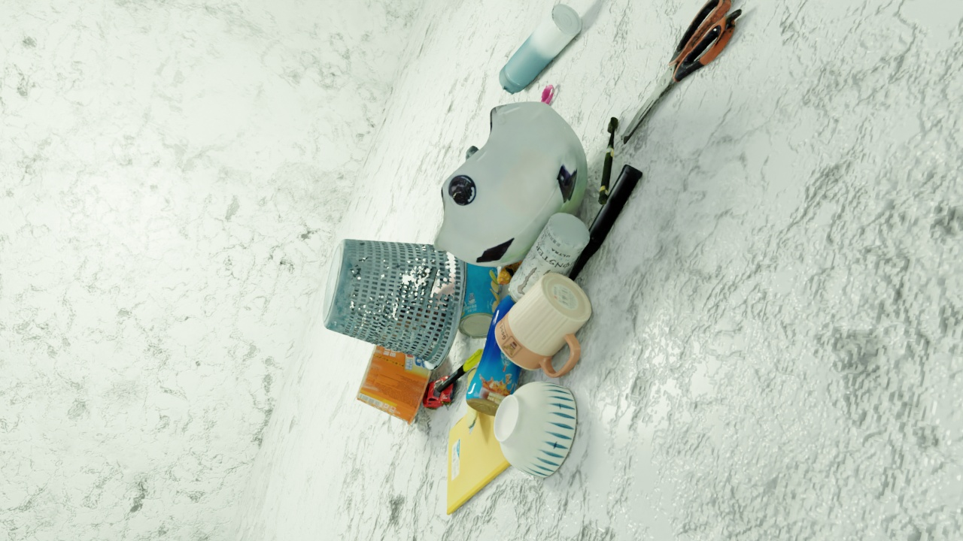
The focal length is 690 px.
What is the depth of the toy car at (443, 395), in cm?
120.4
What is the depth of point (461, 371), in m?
1.133
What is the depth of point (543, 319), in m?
0.841
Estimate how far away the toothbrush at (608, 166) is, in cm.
92.7
